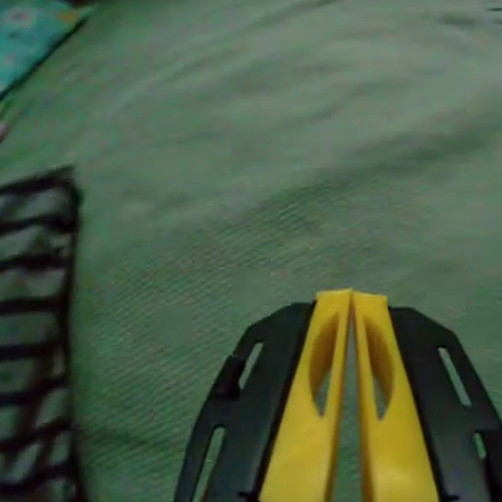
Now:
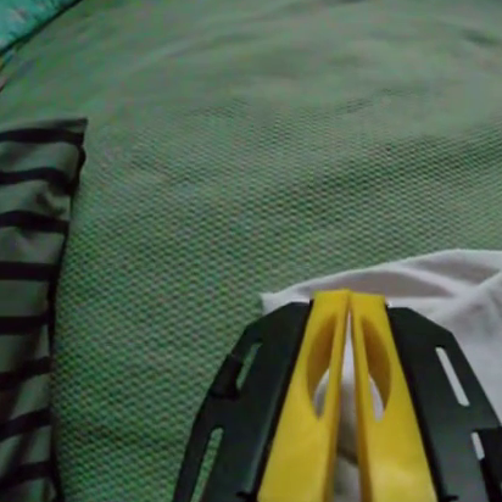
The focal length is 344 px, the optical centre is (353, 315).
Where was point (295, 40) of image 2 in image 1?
[273, 52]
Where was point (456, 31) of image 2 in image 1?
[436, 18]
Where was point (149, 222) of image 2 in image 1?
[145, 247]
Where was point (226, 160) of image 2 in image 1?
[211, 180]
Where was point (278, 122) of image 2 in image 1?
[258, 137]
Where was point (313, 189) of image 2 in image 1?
[293, 199]
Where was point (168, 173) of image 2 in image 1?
[160, 199]
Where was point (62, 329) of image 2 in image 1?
[75, 349]
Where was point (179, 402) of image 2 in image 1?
[182, 409]
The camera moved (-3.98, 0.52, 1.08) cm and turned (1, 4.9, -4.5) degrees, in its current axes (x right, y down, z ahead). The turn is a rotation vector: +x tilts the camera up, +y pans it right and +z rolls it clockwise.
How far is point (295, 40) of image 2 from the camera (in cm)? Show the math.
Match in image 1: (273, 52)
Lens distortion: too large to triangulate
Depth ≈ 41.0 cm
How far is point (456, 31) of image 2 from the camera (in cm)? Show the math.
Match in image 1: (436, 18)
Lens distortion: too large to triangulate
Depth ≈ 51.5 cm
